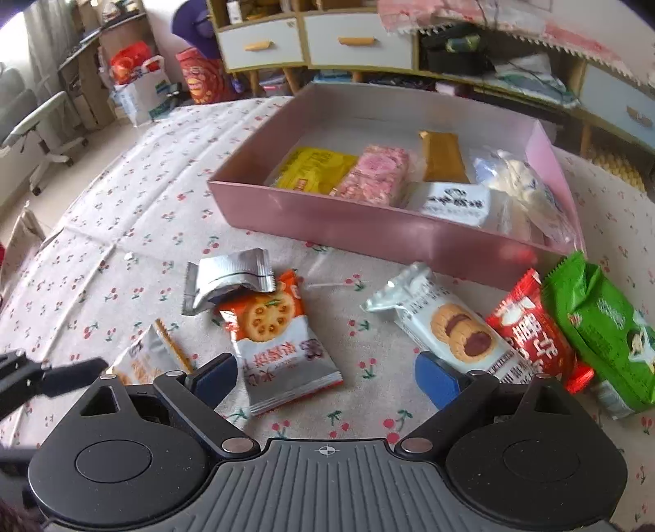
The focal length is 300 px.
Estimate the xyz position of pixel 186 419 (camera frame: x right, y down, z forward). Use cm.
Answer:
(-3.5, 3.3, 6.4)

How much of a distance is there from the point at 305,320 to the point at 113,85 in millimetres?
1967

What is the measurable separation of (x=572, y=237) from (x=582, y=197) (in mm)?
139

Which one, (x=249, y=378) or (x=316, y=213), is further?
(x=316, y=213)

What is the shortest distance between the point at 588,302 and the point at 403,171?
0.498ft

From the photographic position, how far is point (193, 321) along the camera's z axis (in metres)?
0.184

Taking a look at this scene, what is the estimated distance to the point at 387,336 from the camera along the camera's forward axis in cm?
16.7

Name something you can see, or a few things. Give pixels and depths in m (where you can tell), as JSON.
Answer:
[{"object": "orange biscuit packet", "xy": [278, 339], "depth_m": 0.159}, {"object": "red packet", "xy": [528, 327], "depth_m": 0.131}, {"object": "green packet", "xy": [597, 323]}, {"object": "silver packet", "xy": [229, 280], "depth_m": 0.176}, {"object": "floor", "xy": [102, 145], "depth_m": 1.351}, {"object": "white cookie packet", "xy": [446, 323], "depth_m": 0.137}]

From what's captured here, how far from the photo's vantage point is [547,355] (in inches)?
4.71

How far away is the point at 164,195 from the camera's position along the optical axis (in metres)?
0.274

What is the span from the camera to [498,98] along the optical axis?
713mm

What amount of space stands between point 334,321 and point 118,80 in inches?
71.50

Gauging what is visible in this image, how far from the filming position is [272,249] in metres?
0.210

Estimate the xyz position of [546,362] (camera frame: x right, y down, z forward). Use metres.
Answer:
(0.107, 0.039, 0.119)

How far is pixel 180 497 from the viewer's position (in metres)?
0.039

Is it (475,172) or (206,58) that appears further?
(206,58)

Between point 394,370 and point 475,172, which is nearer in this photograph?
point 394,370

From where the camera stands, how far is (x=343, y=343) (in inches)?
6.59
